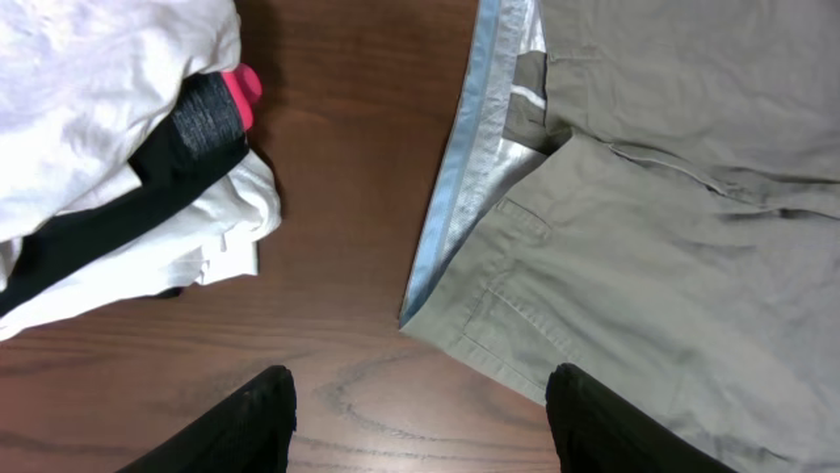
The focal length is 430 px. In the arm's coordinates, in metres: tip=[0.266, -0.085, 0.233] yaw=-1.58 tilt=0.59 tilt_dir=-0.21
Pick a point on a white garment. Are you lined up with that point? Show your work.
White garment: pixel (197, 250)
Spot straight below the gripper: (381, 314)
Gap right in the picture ≈ -0.128 m
Gap up in the picture ≈ 0.046 m
Picture right, in the arm's axes = (cos(yaw), sin(yaw)) = (cos(-1.58), sin(-1.58)) = (-0.009, -1.000)
Picture up, in the arm's axes = (-sin(yaw), cos(yaw)) = (1.000, -0.009)
Move = gap right * picture right + gap up * picture up = -0.128 * (-0.009, -1.000) + 0.046 * (1.000, -0.009) = (0.047, 0.128) m
Goal = tip + move = (0.266, -0.085) + (0.047, 0.128) = (0.313, 0.043) m
Distance to move = sqrt(0.047^2 + 0.128^2) = 0.136 m
Lined up (within 0.02 m)? 0.136 >= 0.02, so no
